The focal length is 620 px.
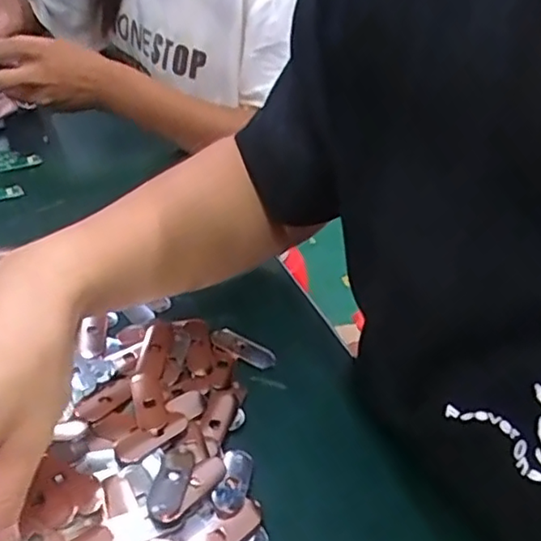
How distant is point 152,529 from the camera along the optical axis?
32.8 centimetres

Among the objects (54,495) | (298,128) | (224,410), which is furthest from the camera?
(224,410)

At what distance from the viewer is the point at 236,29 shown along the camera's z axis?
2.261ft

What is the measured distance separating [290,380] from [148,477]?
5.06 inches

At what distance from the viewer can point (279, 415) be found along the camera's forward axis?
0.41m

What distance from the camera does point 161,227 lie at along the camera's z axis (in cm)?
37.8

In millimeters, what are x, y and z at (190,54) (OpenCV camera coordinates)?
(-95, -255, 743)

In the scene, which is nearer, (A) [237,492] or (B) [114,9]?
(A) [237,492]

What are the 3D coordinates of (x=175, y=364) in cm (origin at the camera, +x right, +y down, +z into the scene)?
(-6.7, 6.6, 43.2)

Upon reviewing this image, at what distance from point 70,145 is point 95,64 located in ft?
0.29

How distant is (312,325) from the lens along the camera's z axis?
0.49 meters

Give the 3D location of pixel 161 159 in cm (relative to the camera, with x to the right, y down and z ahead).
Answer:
(-12.5, -12.6, 71.3)

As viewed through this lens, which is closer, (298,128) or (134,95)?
(298,128)

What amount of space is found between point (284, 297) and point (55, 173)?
292mm

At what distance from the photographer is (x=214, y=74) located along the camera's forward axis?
2.411ft

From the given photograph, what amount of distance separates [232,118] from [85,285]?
456 mm

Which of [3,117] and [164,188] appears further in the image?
[3,117]

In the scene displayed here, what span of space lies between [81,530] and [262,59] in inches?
20.55

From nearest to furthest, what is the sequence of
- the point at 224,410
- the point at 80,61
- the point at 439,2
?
the point at 439,2 < the point at 224,410 < the point at 80,61

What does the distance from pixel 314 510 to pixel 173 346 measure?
0.16m

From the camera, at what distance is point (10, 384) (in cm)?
28.4

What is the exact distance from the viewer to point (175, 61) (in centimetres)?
75.5

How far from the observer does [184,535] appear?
334mm
